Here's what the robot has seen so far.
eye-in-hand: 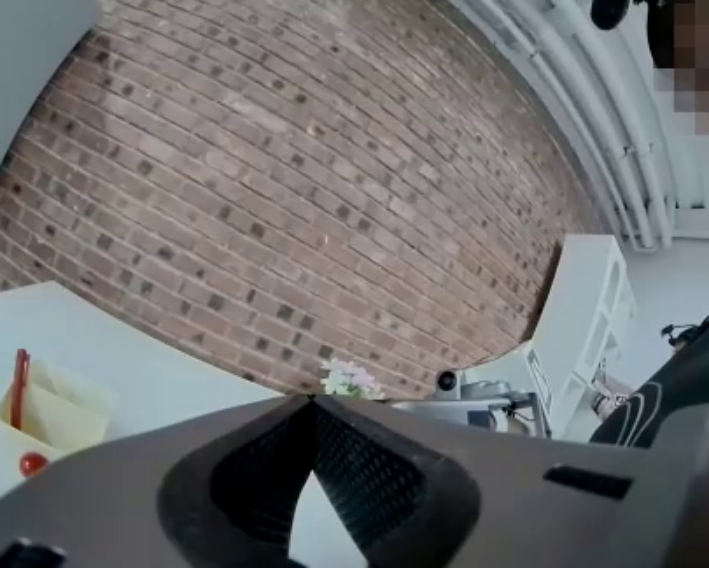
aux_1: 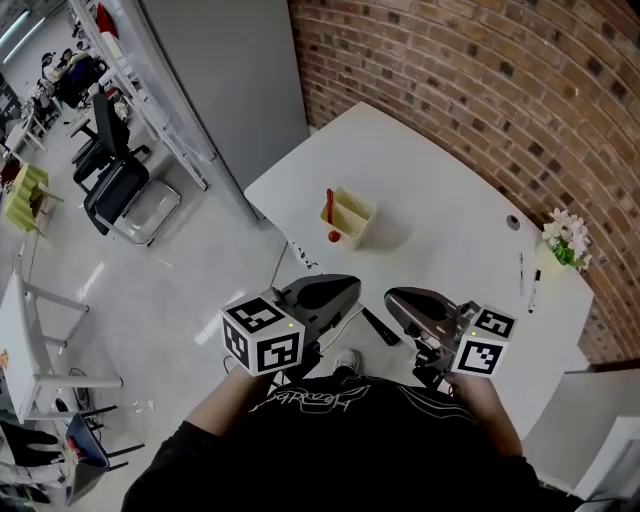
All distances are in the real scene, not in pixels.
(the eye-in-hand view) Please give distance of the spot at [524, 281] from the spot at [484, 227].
40.5 cm

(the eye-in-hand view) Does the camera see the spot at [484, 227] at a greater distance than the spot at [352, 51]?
yes

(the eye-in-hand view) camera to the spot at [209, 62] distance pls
54.1 cm

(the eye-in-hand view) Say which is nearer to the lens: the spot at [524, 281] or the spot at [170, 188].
the spot at [170, 188]

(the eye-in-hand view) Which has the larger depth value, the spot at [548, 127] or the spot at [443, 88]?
the spot at [548, 127]

